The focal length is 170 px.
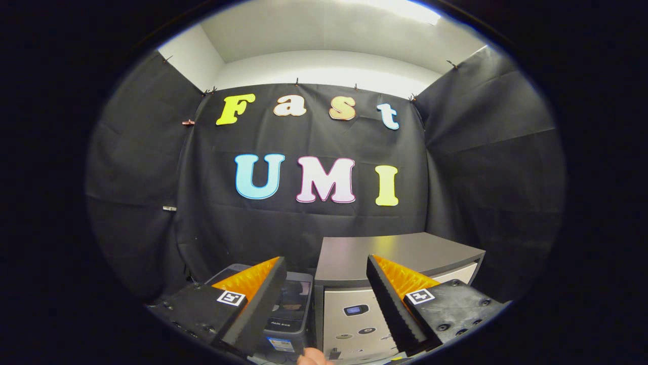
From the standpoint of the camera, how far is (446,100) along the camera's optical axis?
72.2 centimetres

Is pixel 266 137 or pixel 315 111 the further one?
pixel 315 111

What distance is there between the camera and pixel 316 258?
0.906m

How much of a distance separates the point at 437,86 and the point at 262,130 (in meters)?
1.287

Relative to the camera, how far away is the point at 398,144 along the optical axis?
1.098m

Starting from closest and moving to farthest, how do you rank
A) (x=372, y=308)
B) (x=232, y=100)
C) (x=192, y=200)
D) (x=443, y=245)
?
(x=372, y=308) < (x=443, y=245) < (x=192, y=200) < (x=232, y=100)

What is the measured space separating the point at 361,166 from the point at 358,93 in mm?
750

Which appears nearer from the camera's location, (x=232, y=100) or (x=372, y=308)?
(x=372, y=308)

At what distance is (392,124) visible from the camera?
1.121 metres

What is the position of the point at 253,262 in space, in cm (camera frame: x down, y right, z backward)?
(50.0, -44.9, -83.6)

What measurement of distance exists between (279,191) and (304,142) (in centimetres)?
38.3

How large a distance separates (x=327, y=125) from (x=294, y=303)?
111.1 cm

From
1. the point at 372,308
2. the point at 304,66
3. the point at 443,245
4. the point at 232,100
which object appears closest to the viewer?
the point at 372,308

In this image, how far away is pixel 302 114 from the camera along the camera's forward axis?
1020 millimetres

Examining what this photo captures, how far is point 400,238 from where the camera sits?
49.3 centimetres

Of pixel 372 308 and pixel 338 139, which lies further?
pixel 338 139

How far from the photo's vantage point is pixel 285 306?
1.198 feet

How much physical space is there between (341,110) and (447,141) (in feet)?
2.560

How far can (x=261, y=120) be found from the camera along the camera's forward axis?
963 mm

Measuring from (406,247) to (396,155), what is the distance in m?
0.880

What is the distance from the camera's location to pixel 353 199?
997 millimetres

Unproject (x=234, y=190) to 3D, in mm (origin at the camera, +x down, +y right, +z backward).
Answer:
(4, -562, -875)

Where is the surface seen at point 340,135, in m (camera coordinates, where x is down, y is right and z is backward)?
(-0.416, 0.083, -1.047)
